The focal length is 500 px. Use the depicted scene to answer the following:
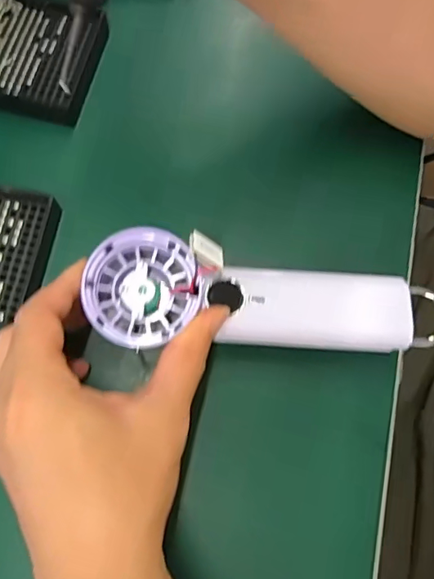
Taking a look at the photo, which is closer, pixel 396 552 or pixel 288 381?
pixel 288 381

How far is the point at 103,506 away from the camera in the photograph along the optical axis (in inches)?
8.05

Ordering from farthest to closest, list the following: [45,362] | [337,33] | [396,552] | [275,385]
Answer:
1. [396,552]
2. [275,385]
3. [337,33]
4. [45,362]

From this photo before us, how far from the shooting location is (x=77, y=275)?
256mm

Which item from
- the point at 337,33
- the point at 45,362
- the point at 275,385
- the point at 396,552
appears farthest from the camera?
the point at 396,552

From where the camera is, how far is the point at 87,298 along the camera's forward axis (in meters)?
0.257

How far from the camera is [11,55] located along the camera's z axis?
1.104 feet

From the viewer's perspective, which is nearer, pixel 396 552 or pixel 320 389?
pixel 320 389

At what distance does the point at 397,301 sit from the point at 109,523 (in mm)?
186

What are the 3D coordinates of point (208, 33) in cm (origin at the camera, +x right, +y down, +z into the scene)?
(-0.7, -19.3, 36.5)

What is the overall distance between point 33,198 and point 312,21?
19.3 centimetres

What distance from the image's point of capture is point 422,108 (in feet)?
1.021

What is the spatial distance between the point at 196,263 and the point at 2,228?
5.26 inches

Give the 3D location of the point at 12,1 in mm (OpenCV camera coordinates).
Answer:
(-152, -215, 345)

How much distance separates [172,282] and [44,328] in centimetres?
7.4

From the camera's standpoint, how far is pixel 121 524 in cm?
20.5

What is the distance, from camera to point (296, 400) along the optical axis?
338 millimetres

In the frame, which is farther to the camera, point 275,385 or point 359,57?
point 275,385

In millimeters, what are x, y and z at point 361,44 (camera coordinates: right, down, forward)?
(74, -127, 259)

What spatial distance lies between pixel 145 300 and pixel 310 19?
0.162 m

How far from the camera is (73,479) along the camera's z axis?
0.205 metres

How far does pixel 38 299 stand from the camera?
0.238 metres

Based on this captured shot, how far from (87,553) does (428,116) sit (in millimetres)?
298
